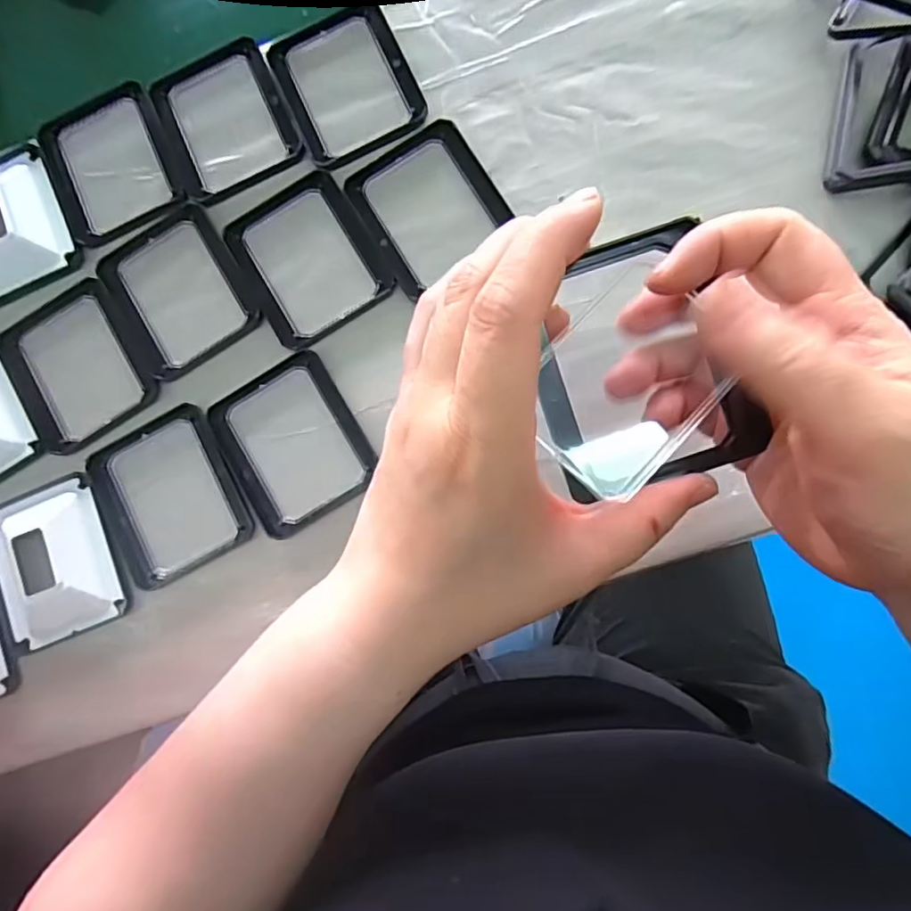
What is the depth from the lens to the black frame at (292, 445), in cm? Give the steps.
Edges: (254, 379), (332, 511)
True size across the view: about 7.9 cm
Size in the image = sqrt((332 - 254)^2 + (511 - 379)^2) = 153 px
Focal length: about 590 px
Depth = focal length * true size / size in the image = 590 * 7.9 / 153 = 30.5 cm
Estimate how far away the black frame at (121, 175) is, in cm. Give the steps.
Edges: (87, 102), (134, 230)
True size across the view: about 7.7 cm
Size in the image = sqrt((134 - 87)^2 + (230 - 102)^2) = 136 px
Depth = focal length * true size / size in the image = 590 * 7.7 / 136 = 33.4 cm
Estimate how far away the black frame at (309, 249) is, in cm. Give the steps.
Edges: (266, 201), (343, 326)
True size across the view: about 7.9 cm
Size in the image = sqrt((343 - 266)^2 + (326 - 201)^2) = 147 px
Depth = focal length * true size / size in the image = 590 * 7.9 / 147 = 31.7 cm
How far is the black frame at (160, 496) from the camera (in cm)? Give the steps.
Edges: (135, 430), (201, 565)
True size across the view: about 7.9 cm
Size in the image = sqrt((201 - 135)^2 + (565 - 430)^2) = 150 px
Depth = focal length * true size / size in the image = 590 * 7.9 / 150 = 31.1 cm
